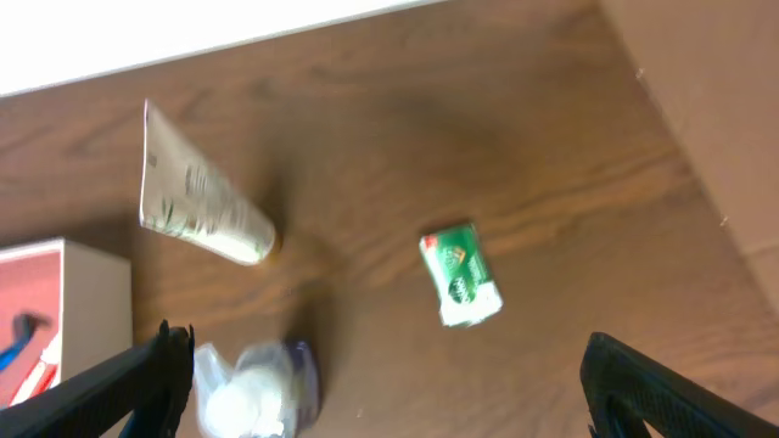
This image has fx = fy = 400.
If you counted objects on each side of the photo's vertical midline, which side's count, left or right, would include the white tube?
1) right 2) left
2
Always grabbing the leftmost remaining item in view, which of the green packet located at column 469, row 296 or the white tube gets picked second?
1) the white tube 2) the green packet
2
Swiping the green packet located at column 469, row 296 away from the gripper: left or right, from the camera's view?
1) right 2) left
1
If the photo were a map with north at the top, would the green packet located at column 469, row 296 be north of the white tube?
1) no 2) yes
1
